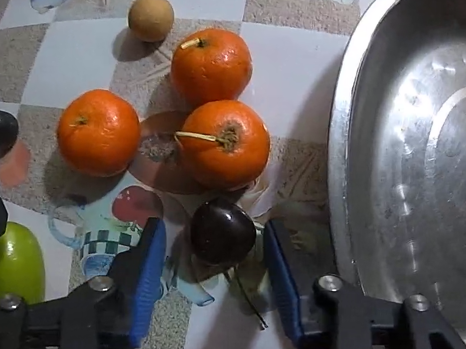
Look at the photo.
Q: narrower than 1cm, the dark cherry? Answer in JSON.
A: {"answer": false}
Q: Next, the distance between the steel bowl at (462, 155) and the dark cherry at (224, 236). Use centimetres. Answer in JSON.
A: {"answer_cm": 13.4}
